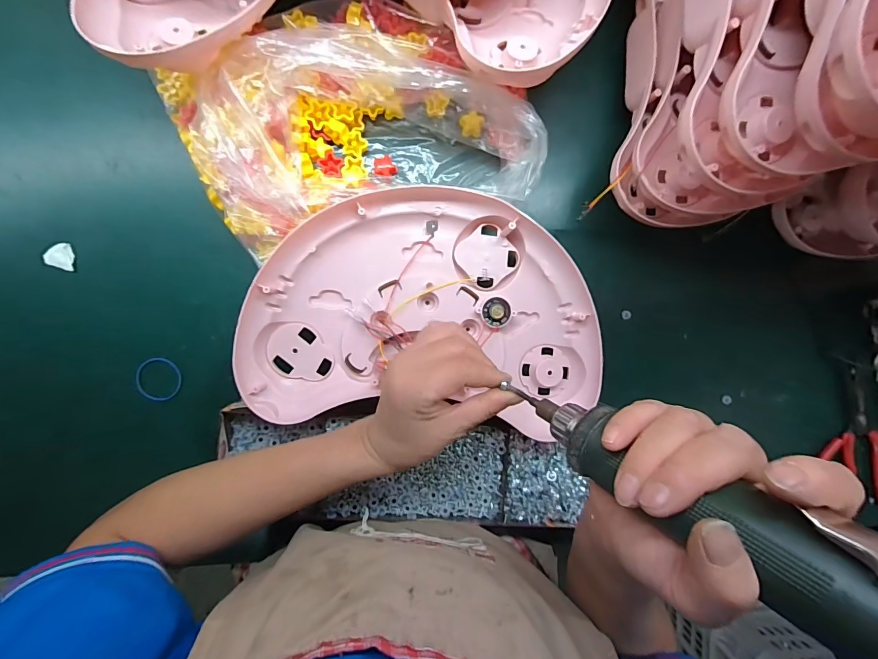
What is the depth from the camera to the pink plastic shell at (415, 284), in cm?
38.6
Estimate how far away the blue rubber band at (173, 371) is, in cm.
41.3
